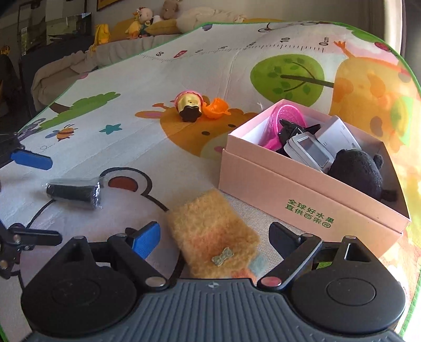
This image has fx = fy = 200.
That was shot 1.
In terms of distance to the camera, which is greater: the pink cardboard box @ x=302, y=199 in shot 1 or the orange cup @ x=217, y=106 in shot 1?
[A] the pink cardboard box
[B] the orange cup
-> [B]
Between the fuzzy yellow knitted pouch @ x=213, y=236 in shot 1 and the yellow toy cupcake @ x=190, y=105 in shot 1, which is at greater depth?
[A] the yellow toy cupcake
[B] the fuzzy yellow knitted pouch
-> [A]
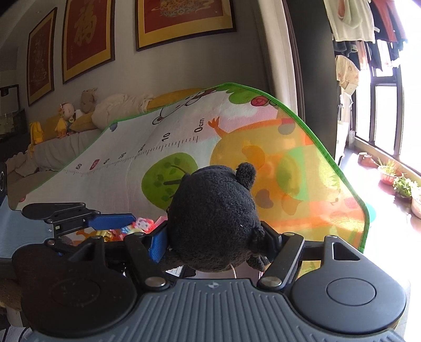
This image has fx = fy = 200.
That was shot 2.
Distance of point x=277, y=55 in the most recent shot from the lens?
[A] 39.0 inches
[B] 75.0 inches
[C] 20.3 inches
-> [C]
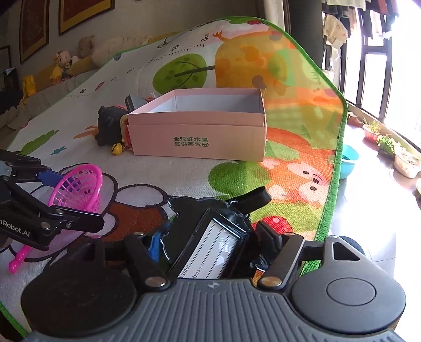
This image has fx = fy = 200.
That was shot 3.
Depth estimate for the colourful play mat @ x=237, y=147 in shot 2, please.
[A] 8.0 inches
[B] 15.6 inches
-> [B]
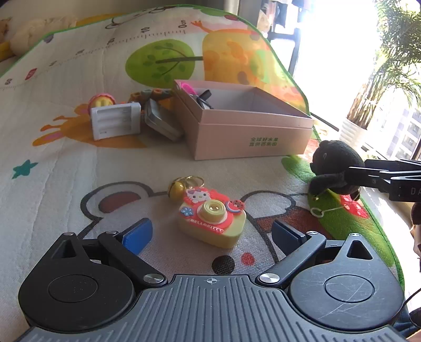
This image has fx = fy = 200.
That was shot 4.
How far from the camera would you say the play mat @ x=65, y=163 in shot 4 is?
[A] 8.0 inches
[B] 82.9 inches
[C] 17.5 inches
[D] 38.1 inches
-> [A]
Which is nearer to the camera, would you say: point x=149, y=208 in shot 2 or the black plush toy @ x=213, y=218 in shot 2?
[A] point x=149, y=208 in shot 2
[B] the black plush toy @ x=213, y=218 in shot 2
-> [B]
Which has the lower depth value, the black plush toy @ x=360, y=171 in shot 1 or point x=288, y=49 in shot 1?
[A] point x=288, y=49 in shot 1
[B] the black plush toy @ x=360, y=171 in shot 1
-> [B]
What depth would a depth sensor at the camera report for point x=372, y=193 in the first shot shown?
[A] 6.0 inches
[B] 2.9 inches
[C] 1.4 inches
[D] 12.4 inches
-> [A]
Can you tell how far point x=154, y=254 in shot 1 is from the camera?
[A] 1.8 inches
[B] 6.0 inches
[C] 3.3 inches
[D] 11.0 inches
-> [B]
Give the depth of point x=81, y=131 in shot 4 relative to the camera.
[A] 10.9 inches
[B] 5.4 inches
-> [A]
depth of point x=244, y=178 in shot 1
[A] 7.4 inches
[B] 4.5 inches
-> [A]
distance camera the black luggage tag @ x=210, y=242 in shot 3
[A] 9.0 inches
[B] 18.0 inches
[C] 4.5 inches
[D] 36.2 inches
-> [C]
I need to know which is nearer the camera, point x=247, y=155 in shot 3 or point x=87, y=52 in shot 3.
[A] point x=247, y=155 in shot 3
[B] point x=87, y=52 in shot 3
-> [A]
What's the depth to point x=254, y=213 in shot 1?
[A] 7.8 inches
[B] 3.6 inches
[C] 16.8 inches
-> [A]
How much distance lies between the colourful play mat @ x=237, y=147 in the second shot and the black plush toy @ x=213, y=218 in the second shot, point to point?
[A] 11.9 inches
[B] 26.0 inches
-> [A]
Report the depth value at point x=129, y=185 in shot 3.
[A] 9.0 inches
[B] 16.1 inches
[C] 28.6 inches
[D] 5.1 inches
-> [A]
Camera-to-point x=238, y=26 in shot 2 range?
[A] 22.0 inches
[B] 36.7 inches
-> [B]
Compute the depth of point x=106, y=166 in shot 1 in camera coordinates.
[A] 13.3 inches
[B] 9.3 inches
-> [B]
